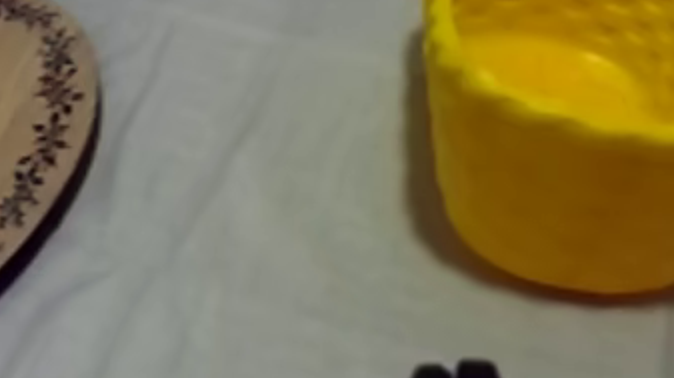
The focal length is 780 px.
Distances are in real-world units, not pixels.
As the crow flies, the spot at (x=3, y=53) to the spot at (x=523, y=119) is 12 in.
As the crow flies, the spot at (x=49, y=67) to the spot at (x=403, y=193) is 8 in.
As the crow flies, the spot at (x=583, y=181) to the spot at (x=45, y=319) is 8 in.
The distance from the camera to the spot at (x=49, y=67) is 15 in.
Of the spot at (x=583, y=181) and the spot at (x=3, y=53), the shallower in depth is the spot at (x=583, y=181).
